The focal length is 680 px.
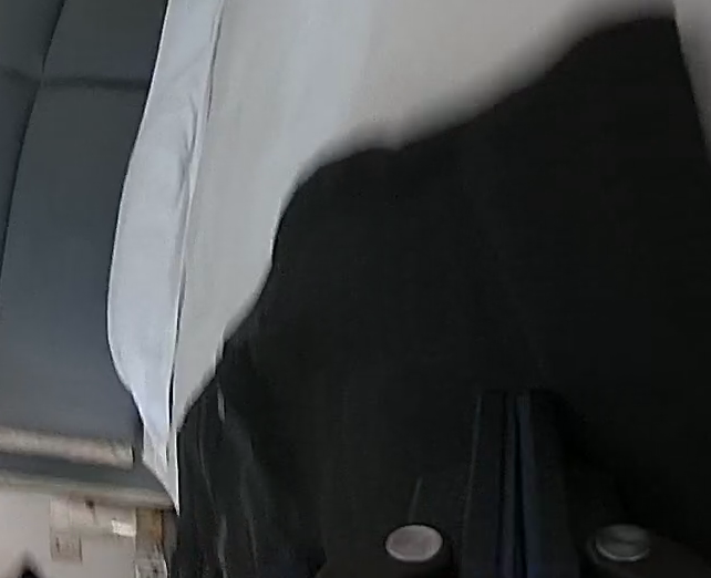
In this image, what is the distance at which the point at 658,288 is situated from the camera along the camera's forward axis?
102 millimetres

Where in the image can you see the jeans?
(566, 220)

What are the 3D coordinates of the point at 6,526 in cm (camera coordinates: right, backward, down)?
(-93.3, -152.3, 60.9)

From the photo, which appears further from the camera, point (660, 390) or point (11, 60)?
point (11, 60)

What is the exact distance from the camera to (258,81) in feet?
1.986

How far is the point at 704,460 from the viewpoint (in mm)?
90

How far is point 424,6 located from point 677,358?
0.608 ft

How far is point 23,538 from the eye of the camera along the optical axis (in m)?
1.534

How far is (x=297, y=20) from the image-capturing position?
1.560 ft

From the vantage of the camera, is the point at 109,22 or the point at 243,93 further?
the point at 109,22

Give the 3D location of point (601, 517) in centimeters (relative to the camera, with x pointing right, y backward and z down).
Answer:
(3.3, -8.6, 3.2)

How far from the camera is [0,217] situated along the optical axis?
1469mm

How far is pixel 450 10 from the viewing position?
0.217 meters

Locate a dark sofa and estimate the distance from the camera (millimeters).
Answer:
[32, 220], 1482 millimeters

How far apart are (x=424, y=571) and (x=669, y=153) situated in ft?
0.257

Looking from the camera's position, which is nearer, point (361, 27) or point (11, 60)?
point (361, 27)

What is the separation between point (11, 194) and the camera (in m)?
1.480

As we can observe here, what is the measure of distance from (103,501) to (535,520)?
1.676 metres

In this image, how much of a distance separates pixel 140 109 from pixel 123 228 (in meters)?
0.370
